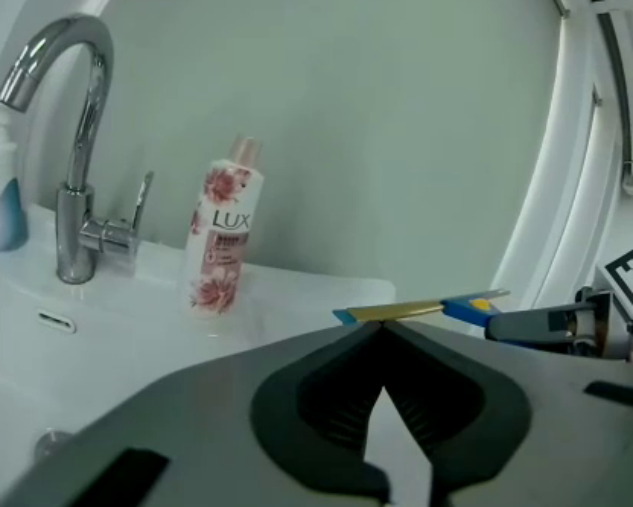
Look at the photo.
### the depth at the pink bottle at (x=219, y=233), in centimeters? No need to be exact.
25 cm

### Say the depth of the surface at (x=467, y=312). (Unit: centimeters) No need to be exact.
20 cm

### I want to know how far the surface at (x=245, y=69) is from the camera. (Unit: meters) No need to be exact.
0.35 m

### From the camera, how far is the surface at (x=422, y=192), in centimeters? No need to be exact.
56 cm

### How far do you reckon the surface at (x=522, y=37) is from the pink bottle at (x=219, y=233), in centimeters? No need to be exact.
119 cm

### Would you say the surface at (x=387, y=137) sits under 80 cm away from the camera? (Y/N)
Y

